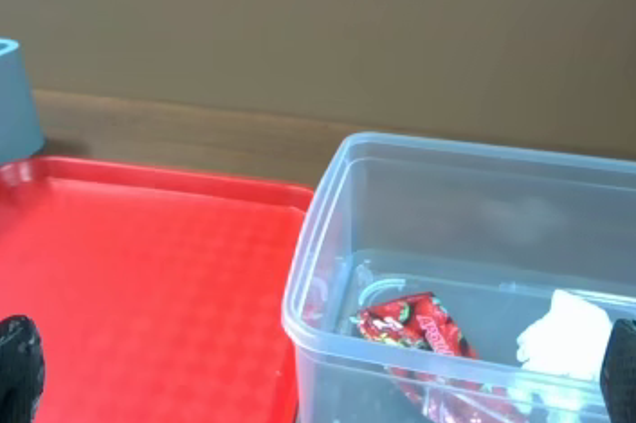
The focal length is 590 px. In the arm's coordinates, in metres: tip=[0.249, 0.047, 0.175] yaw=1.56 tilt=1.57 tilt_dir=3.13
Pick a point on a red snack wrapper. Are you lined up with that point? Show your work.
Red snack wrapper: at (409, 323)
Spot straight below the gripper: below the image
Offset right in the image ≈ 0.059 m
Offset up in the image ≈ 0.192 m
Image right, in the arm's axes = (cos(yaw), sin(yaw)) = (cos(1.56), sin(1.56)) = (0.011, 1.000)
Image up, in the arm's axes = (-sin(yaw), cos(yaw)) = (-1.000, 0.011)
Move = offset right × image right + offset up × image up = 0.059 × (0.011, 1.000) + 0.192 × (-1.000, 0.011) = (-0.191, 0.061) m
Target = tip + move = (0.249, 0.047) + (-0.191, 0.061) = (0.058, 0.108) m
Length of the move = √((-0.191)² + 0.061²) = 0.201 m
Lined up (within 0.02 m)? 0.201 ≥ 0.02, so no
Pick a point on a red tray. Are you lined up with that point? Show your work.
Red tray: at (134, 252)
Spot straight below the gripper: below the image
Offset right in the image ≈ -0.126 m
Offset up in the image ≈ 0.266 m
Image right, in the arm's axes = (cos(yaw), sin(yaw)) = (cos(1.56), sin(1.56)) = (0.011, 1.000)
Image up, in the arm's axes = (-sin(yaw), cos(yaw)) = (-1.000, 0.011)
Move = offset right × image right + offset up × image up = -0.126 × (0.011, 1.000) + 0.266 × (-1.000, 0.011) = (-0.267, -0.123) m
Target = tip + move = (0.249, 0.047) + (-0.267, -0.123) = (-0.018, -0.076) m
Length of the move = √((-0.267)² + (-0.123)²) = 0.294 m
Lined up (within 0.02 m)? 0.294 ≥ 0.02, so no
